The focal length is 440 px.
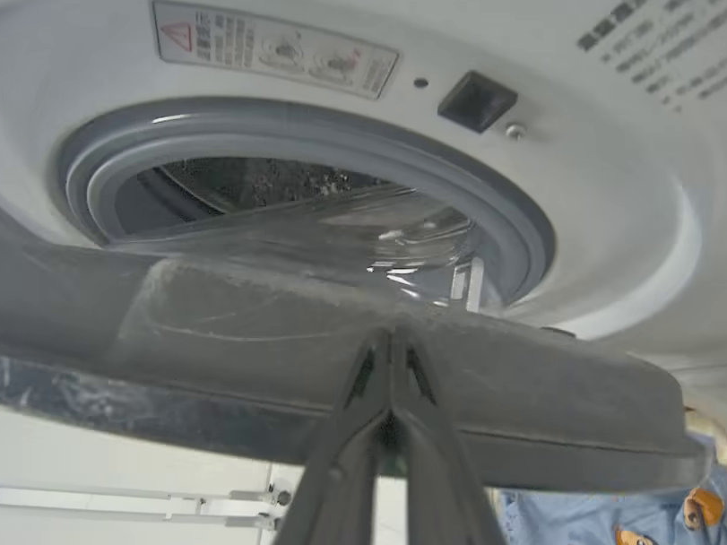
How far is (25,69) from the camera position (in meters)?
0.179

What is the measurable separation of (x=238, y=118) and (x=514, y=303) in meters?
0.227

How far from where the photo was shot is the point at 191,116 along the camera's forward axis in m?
0.195

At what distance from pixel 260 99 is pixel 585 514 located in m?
0.417

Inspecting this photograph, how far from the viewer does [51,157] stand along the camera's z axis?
24.8 cm

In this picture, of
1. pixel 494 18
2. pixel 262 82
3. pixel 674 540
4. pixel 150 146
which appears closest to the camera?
pixel 494 18

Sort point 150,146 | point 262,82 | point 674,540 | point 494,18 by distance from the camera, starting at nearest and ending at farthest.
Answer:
1. point 494,18
2. point 262,82
3. point 150,146
4. point 674,540

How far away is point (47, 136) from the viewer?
9.06 inches

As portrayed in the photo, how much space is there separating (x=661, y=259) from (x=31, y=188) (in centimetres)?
36.9

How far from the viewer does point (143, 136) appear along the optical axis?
0.216 metres

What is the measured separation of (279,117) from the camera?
0.608ft

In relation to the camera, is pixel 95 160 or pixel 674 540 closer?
pixel 95 160

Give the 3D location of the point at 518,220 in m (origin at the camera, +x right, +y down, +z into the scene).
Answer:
(0.078, -0.026, 0.216)

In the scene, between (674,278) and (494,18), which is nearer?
(494,18)

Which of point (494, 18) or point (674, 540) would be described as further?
point (674, 540)

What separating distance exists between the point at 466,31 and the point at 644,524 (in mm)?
401

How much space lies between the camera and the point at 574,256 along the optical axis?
0.791 feet

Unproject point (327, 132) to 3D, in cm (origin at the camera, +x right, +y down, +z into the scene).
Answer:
(-1.5, -5.9, 18.6)

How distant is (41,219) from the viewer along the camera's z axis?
32.2 centimetres

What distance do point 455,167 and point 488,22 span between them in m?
0.078

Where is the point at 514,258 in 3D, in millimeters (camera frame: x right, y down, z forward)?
(90, -8, 259)

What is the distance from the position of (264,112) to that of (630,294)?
235mm

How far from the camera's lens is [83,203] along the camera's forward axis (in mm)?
292
